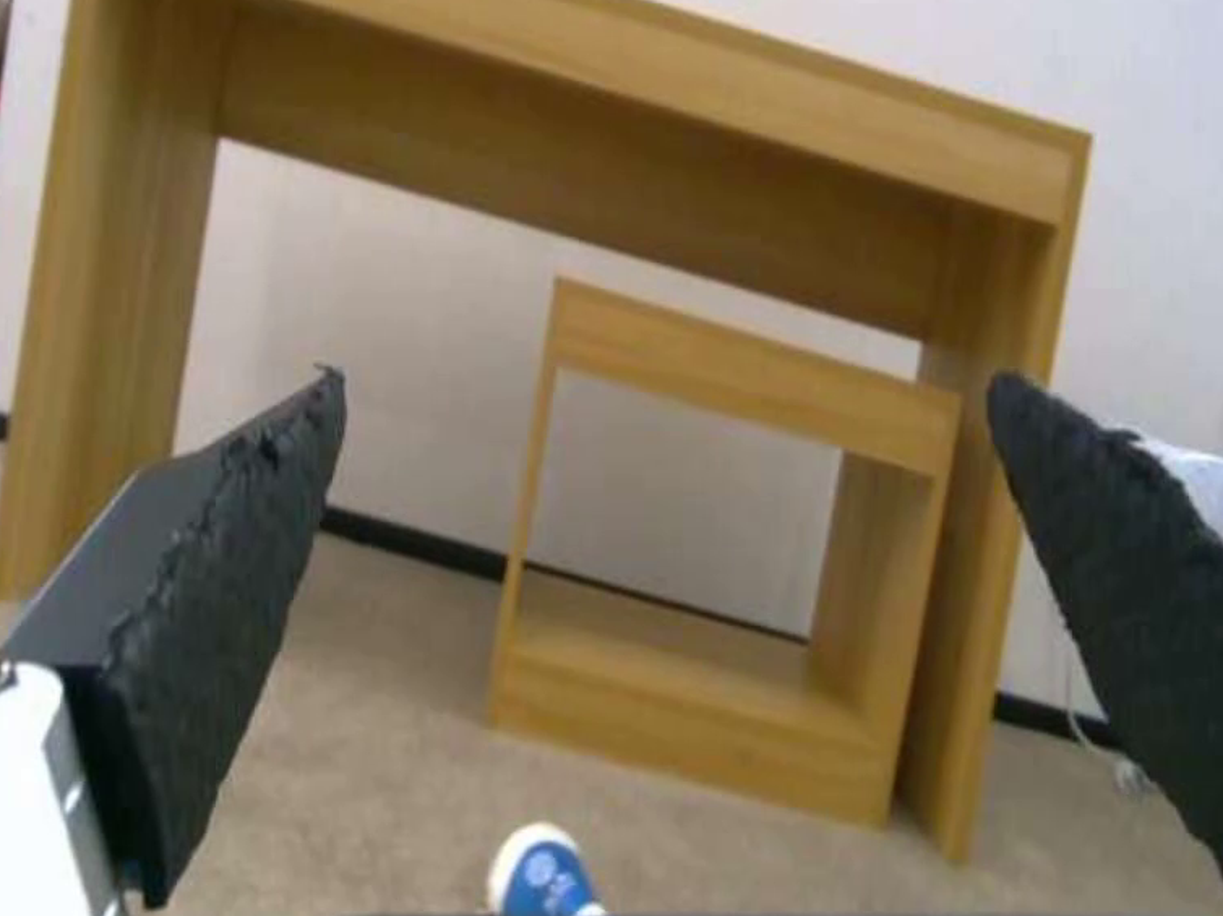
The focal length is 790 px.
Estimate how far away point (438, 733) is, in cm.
106.5
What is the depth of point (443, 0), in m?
1.075
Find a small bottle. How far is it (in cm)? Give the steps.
Position in the image: (537, 881)
Edge pixels: (490, 872), (586, 872)
Span in the image = 586 - 490 = 96 px
Real span ≈ 9.4 cm
Distance from the camera = focal length · real span / span in the image = 790 · 9.4 / 96 = 77.4 cm
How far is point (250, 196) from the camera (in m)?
1.726
